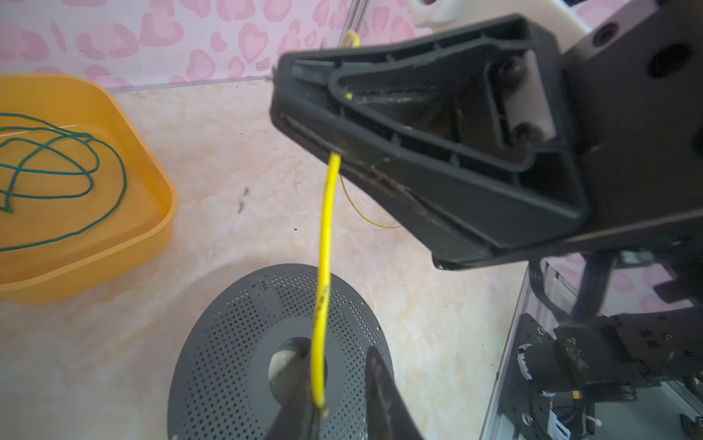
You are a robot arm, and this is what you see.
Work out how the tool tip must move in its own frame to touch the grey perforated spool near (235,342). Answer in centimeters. left: 9.2 centimeters, down: 10.0 centimeters, forward: 8.9 centimeters
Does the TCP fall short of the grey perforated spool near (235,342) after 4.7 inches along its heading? nope
